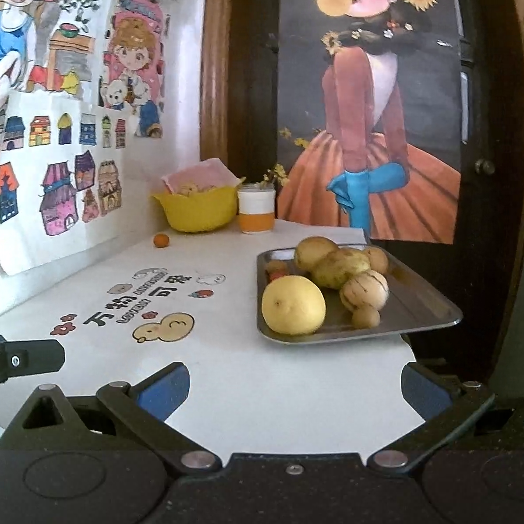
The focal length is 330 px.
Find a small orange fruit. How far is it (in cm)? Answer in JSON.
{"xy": [161, 240], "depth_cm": 60.2}
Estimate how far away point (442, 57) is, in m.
0.779
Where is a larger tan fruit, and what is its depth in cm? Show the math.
Pixel: (292, 303)
Edge pixels: (261, 305), (325, 305)
Apparent size = 325 - 261 = 64 px
Physical size ≈ 5.5 cm
Distance from the camera = focal length · physical size / apparent size = 330 · 5.5 / 64 = 28.4 cm
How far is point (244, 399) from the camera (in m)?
0.221
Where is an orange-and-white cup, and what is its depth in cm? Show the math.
Pixel: (256, 198)
Edge pixels: (239, 208), (274, 208)
Apparent size = 274 - 239 = 35 px
Physical size ≈ 7.7 cm
Distance from the camera = focal length · physical size / apparent size = 330 · 7.7 / 35 = 72.6 cm
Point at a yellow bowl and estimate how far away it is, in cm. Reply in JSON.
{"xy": [197, 212], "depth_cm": 66.1}
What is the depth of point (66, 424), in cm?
5.7
